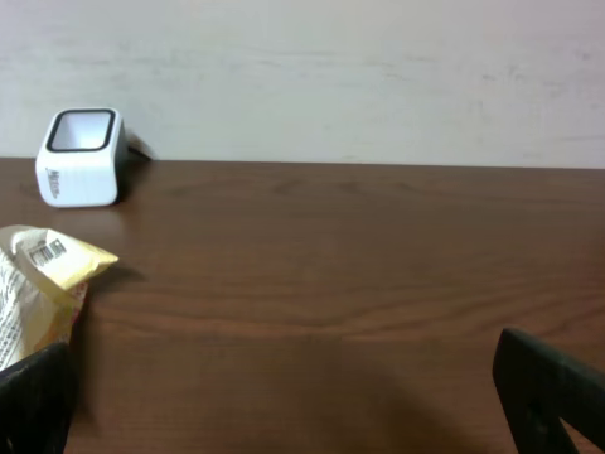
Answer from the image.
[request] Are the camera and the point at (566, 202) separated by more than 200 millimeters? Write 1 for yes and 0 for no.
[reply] 1
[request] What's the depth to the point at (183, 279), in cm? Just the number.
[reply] 36.6
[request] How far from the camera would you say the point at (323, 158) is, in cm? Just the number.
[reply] 59.4
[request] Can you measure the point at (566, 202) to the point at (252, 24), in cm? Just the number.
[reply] 44.4
